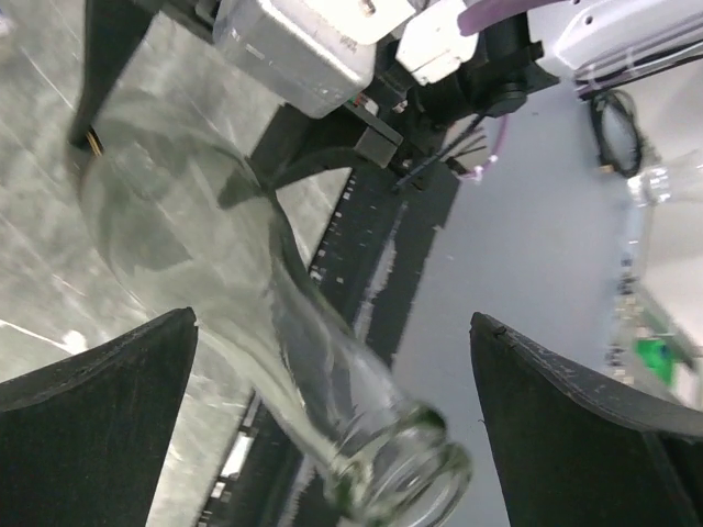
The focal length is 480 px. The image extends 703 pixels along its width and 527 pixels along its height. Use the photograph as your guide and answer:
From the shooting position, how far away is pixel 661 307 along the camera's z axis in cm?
78.2

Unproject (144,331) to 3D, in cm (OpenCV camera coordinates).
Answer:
(-5.2, 1.7, 11.9)

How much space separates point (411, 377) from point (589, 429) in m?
0.40

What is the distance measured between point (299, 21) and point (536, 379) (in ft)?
0.34

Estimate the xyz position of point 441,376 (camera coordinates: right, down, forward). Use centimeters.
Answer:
(9.2, 11.5, 48.6)

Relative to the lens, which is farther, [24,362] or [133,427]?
[24,362]

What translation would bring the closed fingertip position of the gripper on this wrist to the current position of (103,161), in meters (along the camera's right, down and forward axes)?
(-0.117, -0.069, 0.085)

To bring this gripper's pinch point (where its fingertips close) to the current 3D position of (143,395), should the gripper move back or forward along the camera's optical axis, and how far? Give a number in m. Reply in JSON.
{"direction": "back", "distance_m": 0.037}

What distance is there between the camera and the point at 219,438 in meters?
0.35

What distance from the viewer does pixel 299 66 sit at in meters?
0.13

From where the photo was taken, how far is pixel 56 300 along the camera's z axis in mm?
296

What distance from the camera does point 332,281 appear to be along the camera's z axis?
1.380 ft

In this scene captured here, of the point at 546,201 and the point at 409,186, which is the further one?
the point at 546,201

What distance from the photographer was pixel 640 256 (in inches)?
31.61

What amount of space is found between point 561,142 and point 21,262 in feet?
2.18

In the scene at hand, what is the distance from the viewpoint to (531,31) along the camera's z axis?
37.1cm

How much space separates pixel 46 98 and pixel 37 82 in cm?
1.0

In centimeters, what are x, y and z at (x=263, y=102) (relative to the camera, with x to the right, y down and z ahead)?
(-7.4, -13.5, 39.9)

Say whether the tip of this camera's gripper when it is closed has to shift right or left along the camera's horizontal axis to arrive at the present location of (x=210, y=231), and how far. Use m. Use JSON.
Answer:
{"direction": "left", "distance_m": 0.063}

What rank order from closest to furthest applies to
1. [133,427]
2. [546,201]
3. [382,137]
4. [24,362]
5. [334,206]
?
[133,427], [382,137], [24,362], [334,206], [546,201]

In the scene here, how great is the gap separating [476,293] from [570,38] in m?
0.27

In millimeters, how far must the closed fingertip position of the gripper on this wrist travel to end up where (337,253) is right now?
279

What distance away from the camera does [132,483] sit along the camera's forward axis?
107 millimetres

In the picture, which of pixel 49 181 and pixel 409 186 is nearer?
pixel 49 181

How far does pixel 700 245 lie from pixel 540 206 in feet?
3.24

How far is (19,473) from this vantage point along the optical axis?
0.232 feet

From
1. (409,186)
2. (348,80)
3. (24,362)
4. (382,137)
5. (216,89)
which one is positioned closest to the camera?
(348,80)
